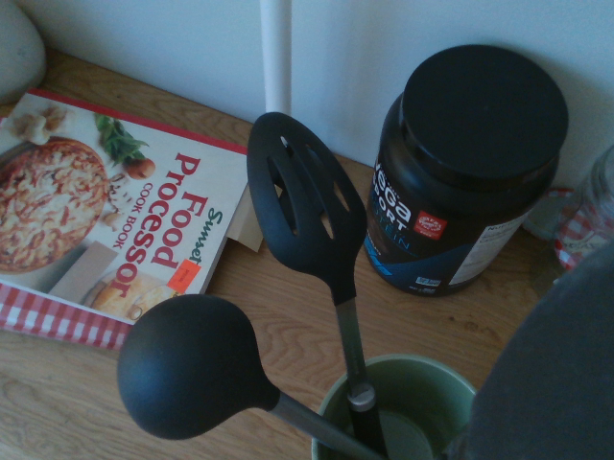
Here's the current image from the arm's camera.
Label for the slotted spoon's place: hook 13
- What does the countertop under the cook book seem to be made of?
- Wood
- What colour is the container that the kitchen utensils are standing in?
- The container is a pale green.
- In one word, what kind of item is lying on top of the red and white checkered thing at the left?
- Book
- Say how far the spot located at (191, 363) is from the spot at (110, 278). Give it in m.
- 0.292m
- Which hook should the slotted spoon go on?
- Hook 13
